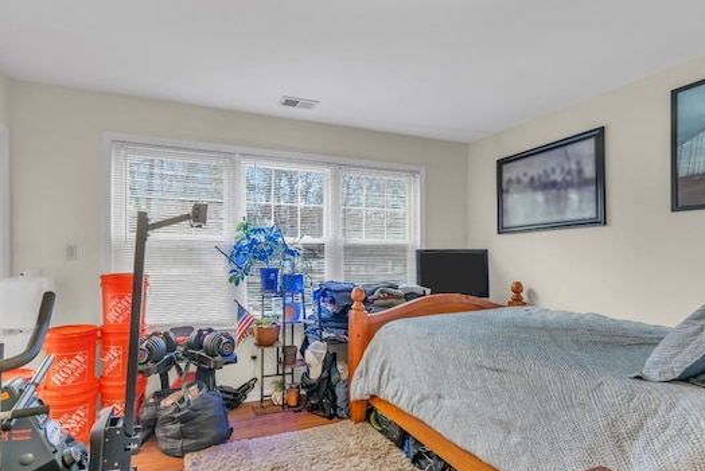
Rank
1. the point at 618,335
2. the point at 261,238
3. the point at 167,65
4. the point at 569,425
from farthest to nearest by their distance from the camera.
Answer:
the point at 261,238 → the point at 167,65 → the point at 618,335 → the point at 569,425

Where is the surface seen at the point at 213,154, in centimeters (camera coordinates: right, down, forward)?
(-113, -65, 328)

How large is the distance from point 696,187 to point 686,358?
1.67 m

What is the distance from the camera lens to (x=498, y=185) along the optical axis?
3.94 meters

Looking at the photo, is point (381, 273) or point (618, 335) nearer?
point (618, 335)

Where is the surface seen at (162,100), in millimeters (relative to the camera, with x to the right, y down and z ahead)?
(-1462, -1030, 3113)

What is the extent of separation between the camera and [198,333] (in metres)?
2.66

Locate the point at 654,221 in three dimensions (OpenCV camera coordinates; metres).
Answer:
(1.98, -0.09, 2.71)

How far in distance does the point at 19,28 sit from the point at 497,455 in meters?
3.10

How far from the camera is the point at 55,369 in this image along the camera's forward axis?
2291 mm

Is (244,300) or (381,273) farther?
(381,273)

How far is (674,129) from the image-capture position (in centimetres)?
261

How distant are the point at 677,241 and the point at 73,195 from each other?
404 centimetres

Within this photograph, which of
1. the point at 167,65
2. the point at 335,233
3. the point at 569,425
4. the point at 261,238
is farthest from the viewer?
the point at 335,233

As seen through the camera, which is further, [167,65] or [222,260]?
[222,260]

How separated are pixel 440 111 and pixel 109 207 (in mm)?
2675

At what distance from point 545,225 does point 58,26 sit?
3.59 m

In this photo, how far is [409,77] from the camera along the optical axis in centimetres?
277

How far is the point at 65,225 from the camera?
2.81 meters

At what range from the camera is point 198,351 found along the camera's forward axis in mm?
2578

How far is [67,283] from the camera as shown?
279 cm

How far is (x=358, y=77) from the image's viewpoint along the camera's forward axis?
2.75m

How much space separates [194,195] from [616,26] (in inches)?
116
